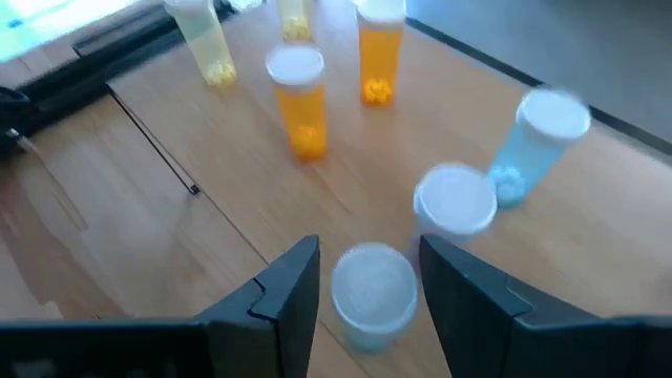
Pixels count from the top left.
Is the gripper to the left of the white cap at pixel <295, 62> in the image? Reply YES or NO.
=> NO
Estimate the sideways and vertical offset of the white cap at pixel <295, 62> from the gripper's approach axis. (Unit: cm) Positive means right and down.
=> [-3.2, -5.5]
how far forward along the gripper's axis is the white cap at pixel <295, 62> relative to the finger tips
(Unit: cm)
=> 6.9
